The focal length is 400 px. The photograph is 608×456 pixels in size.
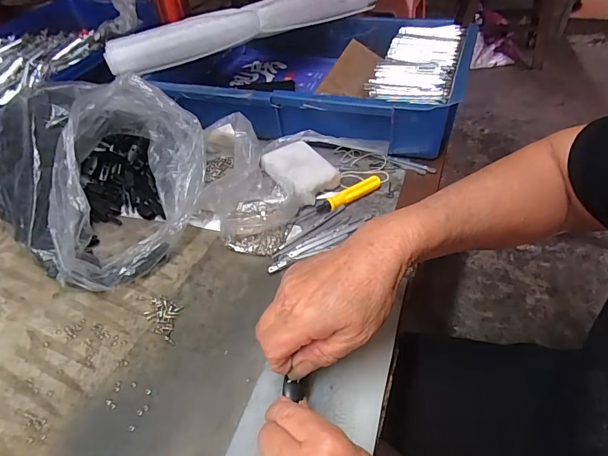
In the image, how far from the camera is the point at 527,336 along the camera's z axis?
0.96 m

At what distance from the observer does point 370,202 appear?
442 millimetres

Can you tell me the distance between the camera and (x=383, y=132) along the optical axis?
46.4 centimetres

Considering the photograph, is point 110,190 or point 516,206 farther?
point 110,190

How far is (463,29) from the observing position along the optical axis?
22.25 inches

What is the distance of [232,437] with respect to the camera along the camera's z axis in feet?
0.92

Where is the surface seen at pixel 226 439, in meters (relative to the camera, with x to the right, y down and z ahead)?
(-0.055, 0.150, 0.281)

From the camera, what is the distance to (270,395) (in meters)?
0.29

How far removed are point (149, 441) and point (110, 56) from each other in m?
0.47

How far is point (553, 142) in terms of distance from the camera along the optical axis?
1.011ft

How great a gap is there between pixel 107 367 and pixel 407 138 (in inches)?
15.92

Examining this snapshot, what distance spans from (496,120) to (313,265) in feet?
5.09

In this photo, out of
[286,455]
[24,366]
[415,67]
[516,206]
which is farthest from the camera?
[415,67]

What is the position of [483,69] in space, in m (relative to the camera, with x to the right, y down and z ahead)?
(0.806, -0.711, 1.764)

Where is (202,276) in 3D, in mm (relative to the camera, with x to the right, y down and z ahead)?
(-99, 48, 390)

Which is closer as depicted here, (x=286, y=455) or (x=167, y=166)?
(x=286, y=455)

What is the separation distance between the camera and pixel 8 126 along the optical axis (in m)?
0.45

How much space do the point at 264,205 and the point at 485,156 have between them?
1255 mm

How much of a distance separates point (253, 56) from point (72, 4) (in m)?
0.42

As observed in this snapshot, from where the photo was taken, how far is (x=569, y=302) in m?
1.05

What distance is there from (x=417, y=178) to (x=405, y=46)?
0.22m

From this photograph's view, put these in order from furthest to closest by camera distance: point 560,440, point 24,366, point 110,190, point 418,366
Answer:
point 110,190 > point 418,366 > point 24,366 > point 560,440

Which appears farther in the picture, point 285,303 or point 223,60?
point 223,60
